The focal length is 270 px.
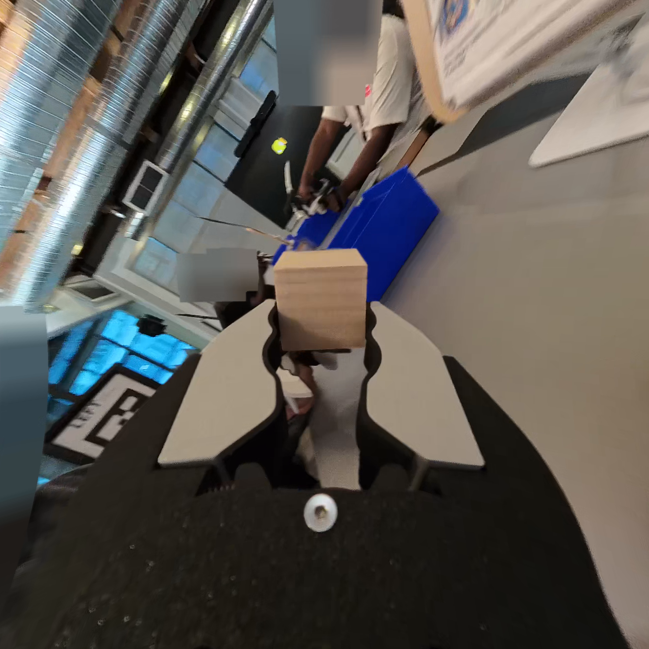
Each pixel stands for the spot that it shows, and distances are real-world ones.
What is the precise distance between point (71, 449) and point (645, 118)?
1035 millimetres

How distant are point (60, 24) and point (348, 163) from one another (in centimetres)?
333.1

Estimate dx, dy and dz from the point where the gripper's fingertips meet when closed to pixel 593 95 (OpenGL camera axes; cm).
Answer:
(31.1, 25.4, -17.1)

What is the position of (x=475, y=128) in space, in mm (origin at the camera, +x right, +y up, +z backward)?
(312, 405, -564)

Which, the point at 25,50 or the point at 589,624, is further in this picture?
the point at 25,50

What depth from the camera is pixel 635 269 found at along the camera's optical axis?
0.193m

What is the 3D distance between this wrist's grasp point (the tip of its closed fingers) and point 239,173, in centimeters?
419.9

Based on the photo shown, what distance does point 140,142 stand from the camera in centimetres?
395.3

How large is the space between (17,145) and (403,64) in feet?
9.182

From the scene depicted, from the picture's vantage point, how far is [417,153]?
0.848 metres

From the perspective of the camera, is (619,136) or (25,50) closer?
(619,136)

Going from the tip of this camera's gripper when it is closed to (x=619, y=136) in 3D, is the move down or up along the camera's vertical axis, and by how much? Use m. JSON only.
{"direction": "up", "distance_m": 0.167}

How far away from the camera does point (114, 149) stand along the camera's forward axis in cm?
278.3

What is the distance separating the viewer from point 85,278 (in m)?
4.371

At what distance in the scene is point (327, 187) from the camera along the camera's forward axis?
3.949 feet

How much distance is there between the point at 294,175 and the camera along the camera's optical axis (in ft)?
12.269

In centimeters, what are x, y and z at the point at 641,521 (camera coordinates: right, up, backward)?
(15.7, -9.7, -13.4)

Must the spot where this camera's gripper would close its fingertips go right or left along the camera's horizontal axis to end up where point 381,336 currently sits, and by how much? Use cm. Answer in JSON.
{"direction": "right", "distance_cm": 2.2}

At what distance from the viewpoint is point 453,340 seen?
30.1cm

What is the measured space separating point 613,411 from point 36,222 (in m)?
4.249

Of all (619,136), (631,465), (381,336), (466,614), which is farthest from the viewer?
(619,136)

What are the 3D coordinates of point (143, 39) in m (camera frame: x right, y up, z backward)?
(-1.640, 2.583, -2.467)

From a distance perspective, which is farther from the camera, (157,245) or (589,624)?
(157,245)

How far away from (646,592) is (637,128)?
350 millimetres

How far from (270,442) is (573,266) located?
28.9cm

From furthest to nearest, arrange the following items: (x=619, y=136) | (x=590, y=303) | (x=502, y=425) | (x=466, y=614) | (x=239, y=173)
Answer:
1. (x=239, y=173)
2. (x=619, y=136)
3. (x=590, y=303)
4. (x=502, y=425)
5. (x=466, y=614)

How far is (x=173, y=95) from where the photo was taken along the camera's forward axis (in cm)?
392.0
